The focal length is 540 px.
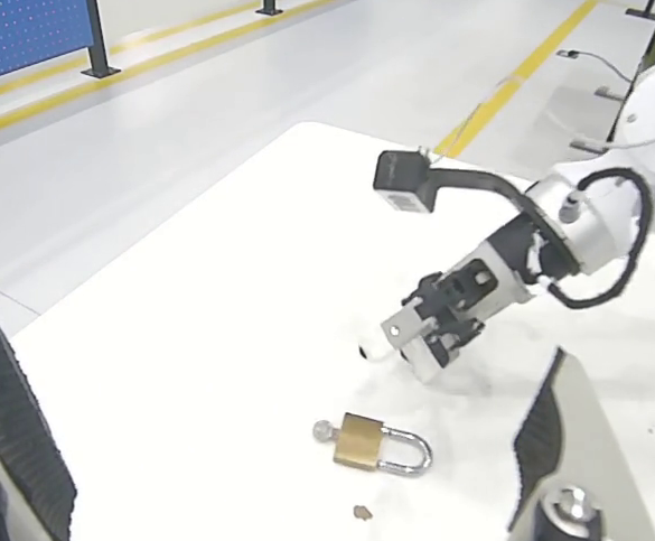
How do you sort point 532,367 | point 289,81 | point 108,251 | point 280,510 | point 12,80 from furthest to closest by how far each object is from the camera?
1. point 289,81
2. point 12,80
3. point 108,251
4. point 532,367
5. point 280,510

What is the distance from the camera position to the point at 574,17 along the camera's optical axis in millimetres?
4148

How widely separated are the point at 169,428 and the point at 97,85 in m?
2.448

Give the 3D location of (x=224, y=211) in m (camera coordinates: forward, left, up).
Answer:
(0.657, 0.125, 0.072)

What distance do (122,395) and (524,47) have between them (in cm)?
369.5

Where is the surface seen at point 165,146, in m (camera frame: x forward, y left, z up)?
(2.096, 0.629, 0.480)

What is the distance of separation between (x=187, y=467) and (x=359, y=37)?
3359 mm

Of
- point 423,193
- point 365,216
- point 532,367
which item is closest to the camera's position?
point 423,193

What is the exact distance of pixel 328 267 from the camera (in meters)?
0.593

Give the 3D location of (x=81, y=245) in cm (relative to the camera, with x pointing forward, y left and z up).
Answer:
(157.0, 73.5, 7.6)

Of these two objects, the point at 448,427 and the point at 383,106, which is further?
the point at 383,106

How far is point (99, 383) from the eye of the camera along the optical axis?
0.438 m

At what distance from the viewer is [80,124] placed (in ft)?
7.061

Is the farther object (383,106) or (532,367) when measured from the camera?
(383,106)

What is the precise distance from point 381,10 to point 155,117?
7.200ft

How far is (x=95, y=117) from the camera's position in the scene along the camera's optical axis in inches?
87.71

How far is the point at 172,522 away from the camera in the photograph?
13.72 inches

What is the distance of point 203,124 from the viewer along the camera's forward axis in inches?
89.70

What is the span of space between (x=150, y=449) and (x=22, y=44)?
2.340 metres

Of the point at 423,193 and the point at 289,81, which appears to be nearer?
the point at 423,193

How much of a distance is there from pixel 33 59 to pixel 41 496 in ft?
8.594

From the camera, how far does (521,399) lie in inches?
18.55

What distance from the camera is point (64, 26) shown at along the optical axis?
7.596 ft
